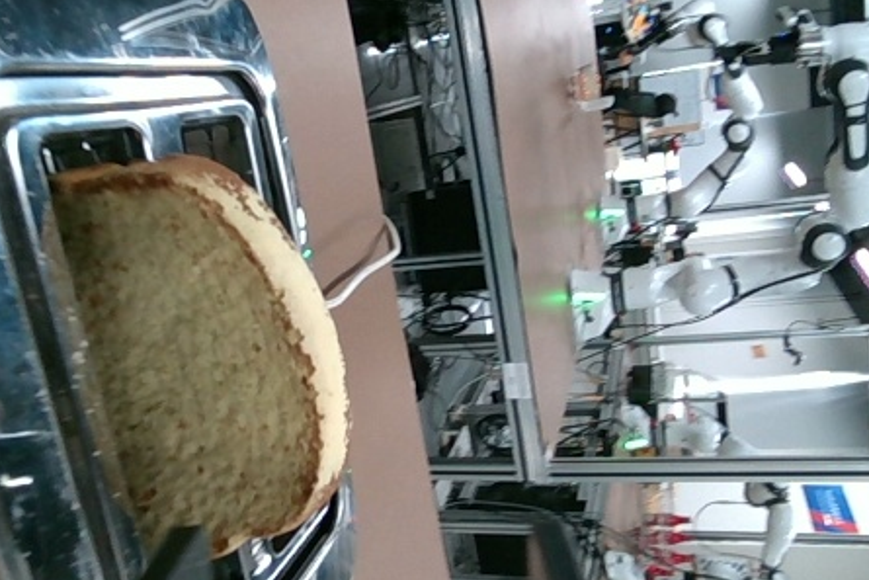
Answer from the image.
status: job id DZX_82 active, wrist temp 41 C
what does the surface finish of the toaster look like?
It's shiny, reflective metal.
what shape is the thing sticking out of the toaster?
Roughly a half-oval slab
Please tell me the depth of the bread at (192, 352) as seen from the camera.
18.1 cm
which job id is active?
The active job id is DZX_82.
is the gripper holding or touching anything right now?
The fingertips are at the bottom edge with one overlapping the bread slice in view, but it's not clear whether it's touching it.
